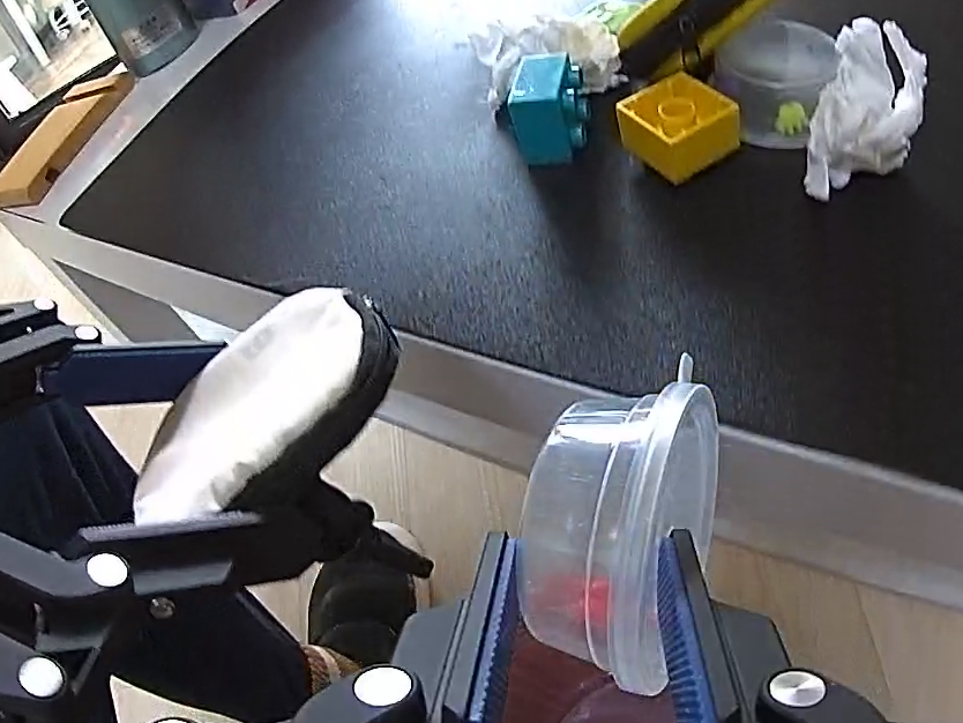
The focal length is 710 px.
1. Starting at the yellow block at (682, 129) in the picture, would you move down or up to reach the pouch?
down
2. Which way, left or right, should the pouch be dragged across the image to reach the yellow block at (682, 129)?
right
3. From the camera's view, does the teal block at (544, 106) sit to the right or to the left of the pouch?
right
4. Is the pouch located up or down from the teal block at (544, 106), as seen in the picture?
down
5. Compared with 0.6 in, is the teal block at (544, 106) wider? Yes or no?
yes
